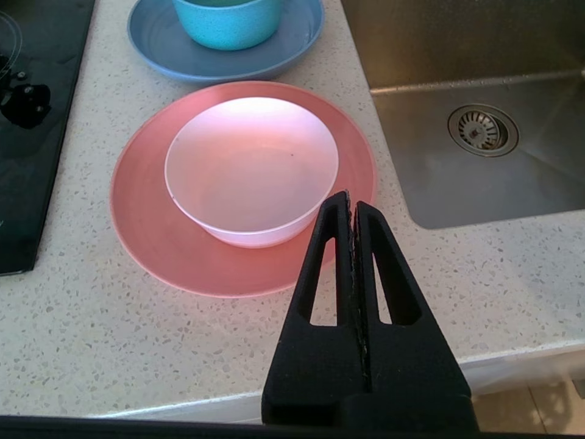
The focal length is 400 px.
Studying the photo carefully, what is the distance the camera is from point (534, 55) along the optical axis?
2.184 ft

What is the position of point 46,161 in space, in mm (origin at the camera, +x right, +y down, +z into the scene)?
(-206, -48, 339)

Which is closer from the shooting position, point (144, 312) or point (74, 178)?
point (144, 312)

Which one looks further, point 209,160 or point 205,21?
point 205,21

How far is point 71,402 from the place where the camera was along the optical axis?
0.244m

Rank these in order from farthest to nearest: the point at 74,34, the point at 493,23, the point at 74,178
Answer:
the point at 493,23 > the point at 74,34 > the point at 74,178

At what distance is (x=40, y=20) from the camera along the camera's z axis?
0.450 m

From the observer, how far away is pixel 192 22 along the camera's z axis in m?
0.375

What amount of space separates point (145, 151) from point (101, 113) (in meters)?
0.091

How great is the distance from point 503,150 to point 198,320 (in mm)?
573

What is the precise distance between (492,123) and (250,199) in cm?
53.7

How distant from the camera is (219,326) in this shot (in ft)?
0.870

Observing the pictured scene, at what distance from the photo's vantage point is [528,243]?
28.9cm

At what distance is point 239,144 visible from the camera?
0.308 meters

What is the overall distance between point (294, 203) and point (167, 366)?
0.457 ft

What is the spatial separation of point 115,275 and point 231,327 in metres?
0.094

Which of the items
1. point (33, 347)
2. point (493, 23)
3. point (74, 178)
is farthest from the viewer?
point (493, 23)

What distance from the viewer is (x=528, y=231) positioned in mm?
294

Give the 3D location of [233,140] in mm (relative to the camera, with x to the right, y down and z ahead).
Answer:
(-45, -61, 307)

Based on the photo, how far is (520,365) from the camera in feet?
0.898

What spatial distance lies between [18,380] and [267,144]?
0.746ft

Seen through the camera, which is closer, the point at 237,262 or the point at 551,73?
the point at 237,262

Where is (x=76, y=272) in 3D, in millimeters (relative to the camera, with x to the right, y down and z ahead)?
(-155, 38, 289)
